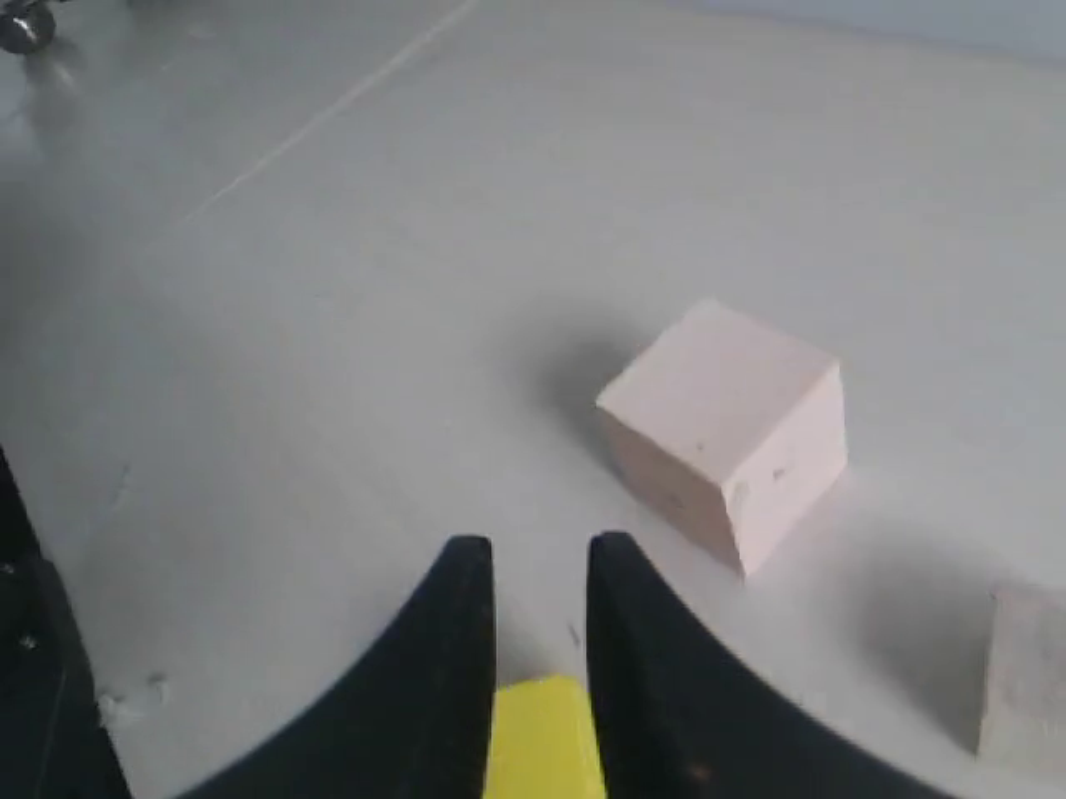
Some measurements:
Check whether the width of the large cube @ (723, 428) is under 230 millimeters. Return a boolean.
true
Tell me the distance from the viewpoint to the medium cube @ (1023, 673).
297 millimeters
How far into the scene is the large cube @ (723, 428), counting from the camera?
366 millimeters
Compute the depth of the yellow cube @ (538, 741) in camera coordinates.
325 millimeters
